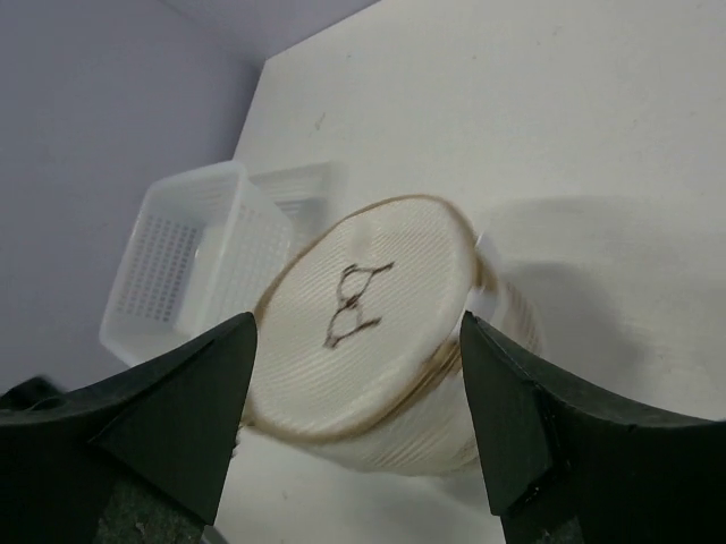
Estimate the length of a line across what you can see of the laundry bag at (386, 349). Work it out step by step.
Actual size: about 14.2 cm
Endpoints: (326, 458), (461, 214)
Apparent size = sqrt((461 - 326)^2 + (458 - 214)^2) = 279 px
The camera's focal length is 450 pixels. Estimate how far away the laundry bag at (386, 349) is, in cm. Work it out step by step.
Distance from the camera = focal length * actual size / apparent size = 450 * 14.2 / 279 = 22.9 cm
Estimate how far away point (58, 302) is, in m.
0.668
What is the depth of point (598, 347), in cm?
28.3
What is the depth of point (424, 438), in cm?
21.1
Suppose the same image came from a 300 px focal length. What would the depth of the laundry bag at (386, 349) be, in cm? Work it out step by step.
Distance from the camera = focal length * actual size / apparent size = 300 * 14.2 / 279 = 15.3 cm
